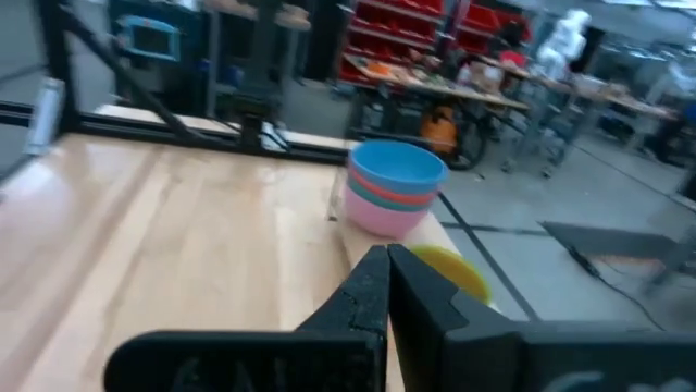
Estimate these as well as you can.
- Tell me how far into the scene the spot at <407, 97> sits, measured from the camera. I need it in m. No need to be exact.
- 3.32 meters
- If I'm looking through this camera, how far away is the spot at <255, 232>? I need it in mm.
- 578 millimeters
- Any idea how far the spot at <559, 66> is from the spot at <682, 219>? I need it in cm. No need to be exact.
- 211 centimeters
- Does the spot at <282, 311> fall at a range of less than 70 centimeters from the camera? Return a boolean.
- True
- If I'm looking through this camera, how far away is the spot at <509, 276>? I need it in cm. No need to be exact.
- 211 centimeters
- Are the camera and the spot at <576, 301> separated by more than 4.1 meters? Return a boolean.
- False
